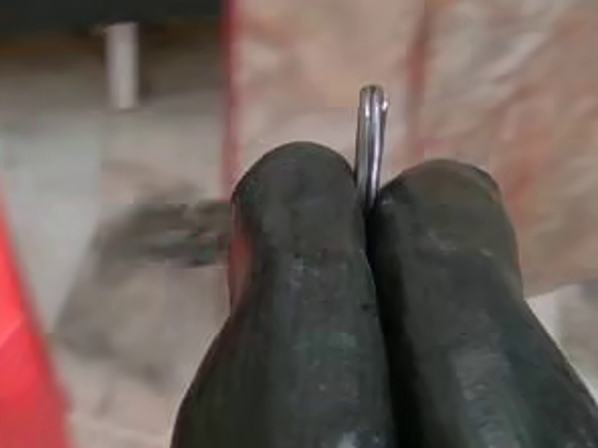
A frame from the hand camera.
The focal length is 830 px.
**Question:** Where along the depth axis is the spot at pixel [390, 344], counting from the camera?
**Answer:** 69 millimeters

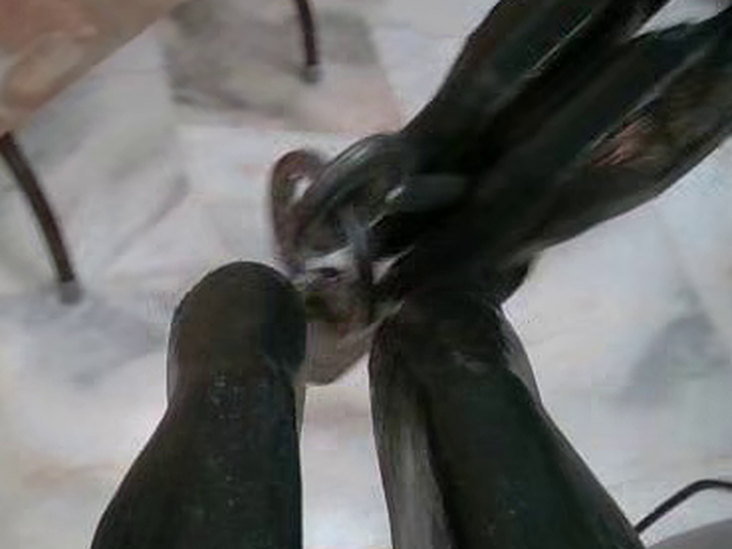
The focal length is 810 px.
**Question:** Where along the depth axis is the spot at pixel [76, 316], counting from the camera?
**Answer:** 883 millimeters

